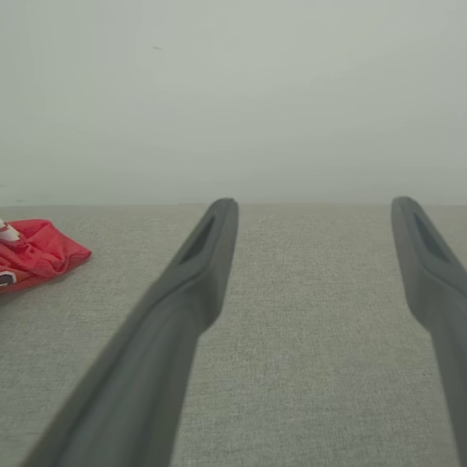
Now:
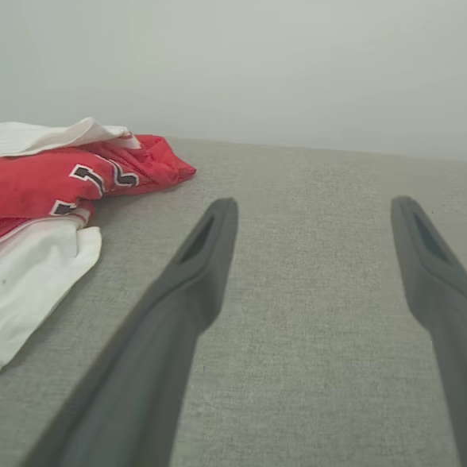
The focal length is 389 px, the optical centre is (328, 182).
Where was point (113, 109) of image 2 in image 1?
[24, 174]
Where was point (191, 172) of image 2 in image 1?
[84, 256]
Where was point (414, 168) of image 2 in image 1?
[337, 222]
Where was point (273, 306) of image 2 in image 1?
hidden
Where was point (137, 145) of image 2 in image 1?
[14, 236]
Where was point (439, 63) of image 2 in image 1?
[365, 105]
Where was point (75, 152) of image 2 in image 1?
out of view
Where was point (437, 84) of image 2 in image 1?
[365, 125]
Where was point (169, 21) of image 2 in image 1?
[78, 80]
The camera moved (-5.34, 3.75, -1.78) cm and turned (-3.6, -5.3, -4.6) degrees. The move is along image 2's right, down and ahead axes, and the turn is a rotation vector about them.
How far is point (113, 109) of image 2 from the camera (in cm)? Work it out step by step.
In image 1: (24, 174)
Lens distortion: too large to triangulate
Estimated depth ≈ 66.3 cm
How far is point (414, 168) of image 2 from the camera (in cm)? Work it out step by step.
In image 1: (337, 222)
Lens distortion: small
Corrected for the turn = (337, 222) rotated by (3.6, 5.3, 4.6) degrees = (371, 200)
Shift in x = 371 - 414 = -43 px
Pixels from centre = 371 - 328 = 43 px
Depth = (focal length × move right - pixels from centre × move ahead) / shift = (389 × (-5.34) - 43 × (-1.78)) / (-43) = (-2077.26 - (-76.54)) / (-43) = -2000.72 / (-43) = 46.5 cm
